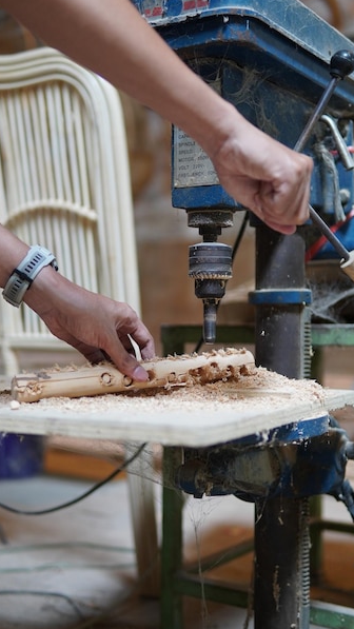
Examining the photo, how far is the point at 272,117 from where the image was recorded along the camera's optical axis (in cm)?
109

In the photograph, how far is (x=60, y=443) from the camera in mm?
1288

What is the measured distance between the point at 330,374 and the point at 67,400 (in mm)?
1317

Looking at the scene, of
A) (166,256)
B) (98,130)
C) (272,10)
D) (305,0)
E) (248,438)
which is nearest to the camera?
(248,438)

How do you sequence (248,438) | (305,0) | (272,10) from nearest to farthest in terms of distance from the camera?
(248,438) → (272,10) → (305,0)

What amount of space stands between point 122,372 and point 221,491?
0.77 ft

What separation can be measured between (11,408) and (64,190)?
94cm

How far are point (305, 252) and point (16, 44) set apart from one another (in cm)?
174

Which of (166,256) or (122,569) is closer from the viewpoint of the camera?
(122,569)

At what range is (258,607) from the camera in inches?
47.2

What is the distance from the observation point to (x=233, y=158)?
2.69ft

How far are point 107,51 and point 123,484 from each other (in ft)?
7.10

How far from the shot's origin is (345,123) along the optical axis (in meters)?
1.31

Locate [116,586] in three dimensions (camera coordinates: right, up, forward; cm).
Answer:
(-15, -66, 180)

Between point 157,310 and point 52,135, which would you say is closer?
point 52,135

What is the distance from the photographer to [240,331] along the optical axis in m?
1.45

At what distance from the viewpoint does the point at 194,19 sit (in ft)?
3.21

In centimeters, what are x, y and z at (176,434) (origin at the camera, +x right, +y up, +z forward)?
(0, -11, 70)

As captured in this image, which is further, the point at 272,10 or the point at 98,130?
the point at 98,130

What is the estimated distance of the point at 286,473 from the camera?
1.13 metres

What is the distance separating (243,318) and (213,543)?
32.4 inches

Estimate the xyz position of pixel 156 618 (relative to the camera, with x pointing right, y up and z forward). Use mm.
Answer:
(-45, -666, 1625)

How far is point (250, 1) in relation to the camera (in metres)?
0.97
